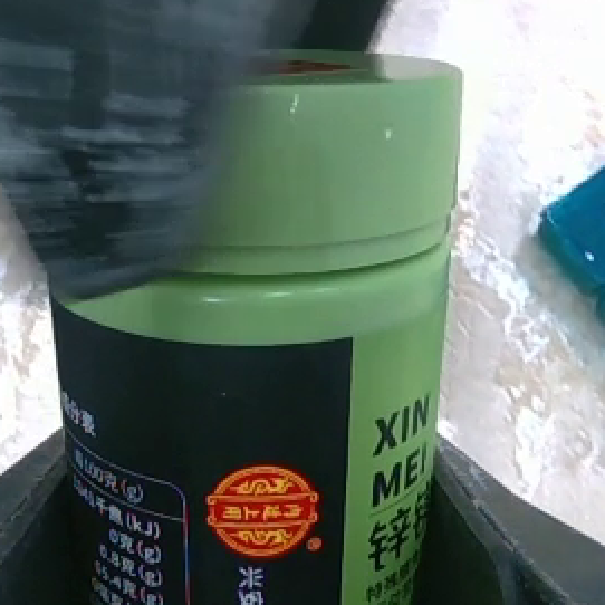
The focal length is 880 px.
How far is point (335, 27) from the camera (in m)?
0.130
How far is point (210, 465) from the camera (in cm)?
9.5
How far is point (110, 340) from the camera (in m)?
0.095
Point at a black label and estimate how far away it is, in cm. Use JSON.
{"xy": [206, 447], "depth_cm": 9.5}
